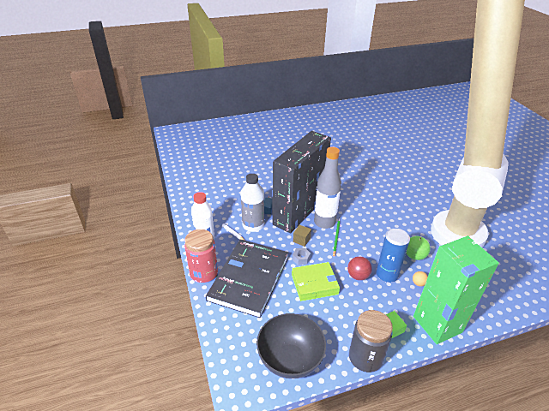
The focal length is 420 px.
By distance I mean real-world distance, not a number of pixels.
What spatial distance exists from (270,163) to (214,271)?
1.648ft

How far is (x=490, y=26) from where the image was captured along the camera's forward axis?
0.791m

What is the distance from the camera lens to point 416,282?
985 millimetres

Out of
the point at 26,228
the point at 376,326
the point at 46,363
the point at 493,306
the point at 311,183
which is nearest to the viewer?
the point at 376,326

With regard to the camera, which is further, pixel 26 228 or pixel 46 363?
pixel 26 228

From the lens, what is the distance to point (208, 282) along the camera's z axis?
3.283ft

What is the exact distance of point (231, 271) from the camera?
100.3cm

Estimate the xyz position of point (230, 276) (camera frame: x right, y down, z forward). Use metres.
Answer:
(-0.103, 0.165, 0.993)

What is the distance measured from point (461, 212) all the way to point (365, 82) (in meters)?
0.853

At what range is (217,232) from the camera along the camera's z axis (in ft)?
3.713

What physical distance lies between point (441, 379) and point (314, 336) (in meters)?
0.950

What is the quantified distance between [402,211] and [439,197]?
0.139 m

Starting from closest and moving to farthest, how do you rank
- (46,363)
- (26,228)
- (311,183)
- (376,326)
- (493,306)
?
(376,326)
(493,306)
(311,183)
(46,363)
(26,228)

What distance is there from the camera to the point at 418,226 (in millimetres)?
1158

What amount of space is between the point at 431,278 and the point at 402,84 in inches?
45.95

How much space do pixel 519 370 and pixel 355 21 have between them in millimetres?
1544

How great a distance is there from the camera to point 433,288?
0.841 meters

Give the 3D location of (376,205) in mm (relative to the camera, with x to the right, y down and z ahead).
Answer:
(293, 1, 1223)

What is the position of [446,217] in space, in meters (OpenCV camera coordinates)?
(0.451, 0.033, 1.114)

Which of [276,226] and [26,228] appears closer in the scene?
[276,226]

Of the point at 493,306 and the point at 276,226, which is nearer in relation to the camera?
the point at 493,306

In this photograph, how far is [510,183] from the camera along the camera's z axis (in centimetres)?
131.1

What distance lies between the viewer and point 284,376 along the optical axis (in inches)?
30.66
